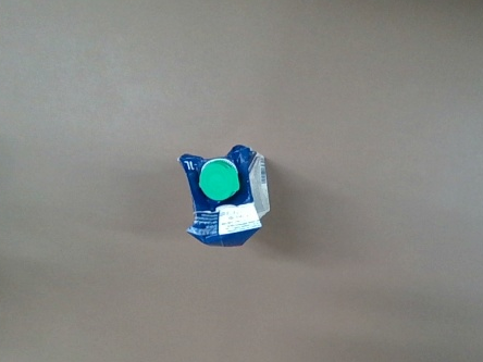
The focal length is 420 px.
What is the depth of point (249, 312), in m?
0.566
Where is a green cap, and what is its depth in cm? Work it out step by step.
Pixel: (220, 182)
Edge pixels: (219, 159), (219, 200)
Span in the image = 200 - 159 = 41 px
True span ~ 3.3 cm
Distance from the camera = focal length * true span / span in the image = 420 * 3.3 / 41 = 33.8 cm
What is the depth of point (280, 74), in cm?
51.3
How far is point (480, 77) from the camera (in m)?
0.506
